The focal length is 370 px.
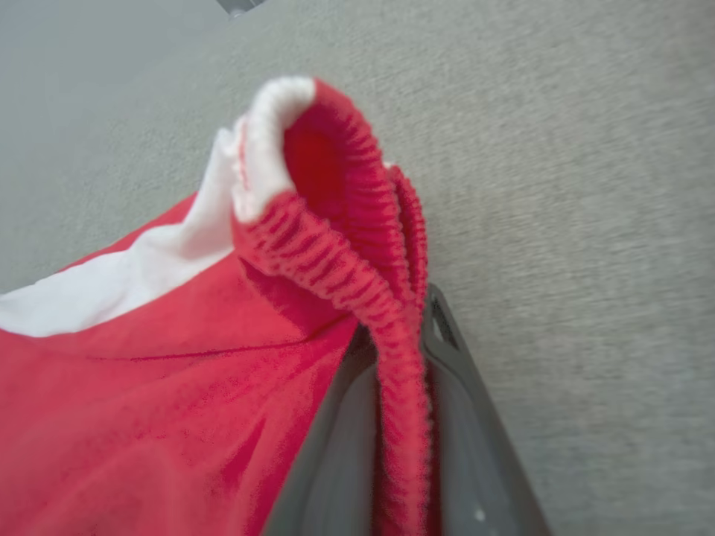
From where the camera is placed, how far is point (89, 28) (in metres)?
0.587

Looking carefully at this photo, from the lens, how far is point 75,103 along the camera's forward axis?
0.718 m

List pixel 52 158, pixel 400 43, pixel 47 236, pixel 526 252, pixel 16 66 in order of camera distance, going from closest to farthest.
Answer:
pixel 526 252 → pixel 400 43 → pixel 47 236 → pixel 52 158 → pixel 16 66

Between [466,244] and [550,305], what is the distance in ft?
0.103

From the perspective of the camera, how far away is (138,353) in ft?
0.511

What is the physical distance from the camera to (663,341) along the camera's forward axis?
0.084 m

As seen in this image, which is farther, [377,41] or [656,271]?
[377,41]

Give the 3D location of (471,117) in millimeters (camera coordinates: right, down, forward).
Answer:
(42, -55, 131)

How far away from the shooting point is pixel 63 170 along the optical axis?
29.3 cm

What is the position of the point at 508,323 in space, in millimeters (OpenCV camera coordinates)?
(44, 16, 103)

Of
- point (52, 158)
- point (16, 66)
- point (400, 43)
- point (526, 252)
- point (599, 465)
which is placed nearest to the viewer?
point (599, 465)

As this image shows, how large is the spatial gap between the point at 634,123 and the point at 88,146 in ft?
1.129

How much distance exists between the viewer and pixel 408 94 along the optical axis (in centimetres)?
14.9

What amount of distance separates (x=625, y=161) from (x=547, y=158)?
0.072 ft

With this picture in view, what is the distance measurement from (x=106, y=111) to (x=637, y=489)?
38.6 centimetres

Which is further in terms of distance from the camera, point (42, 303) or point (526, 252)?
point (42, 303)

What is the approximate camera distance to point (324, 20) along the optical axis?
0.658 ft

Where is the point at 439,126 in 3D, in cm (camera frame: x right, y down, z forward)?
(3.1, -5.3, 13.6)

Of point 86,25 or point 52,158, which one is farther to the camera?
point 86,25

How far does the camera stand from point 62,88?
0.689 meters

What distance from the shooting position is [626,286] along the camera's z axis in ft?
0.300

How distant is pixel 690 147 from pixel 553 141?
0.122ft

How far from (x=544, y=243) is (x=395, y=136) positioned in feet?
0.235
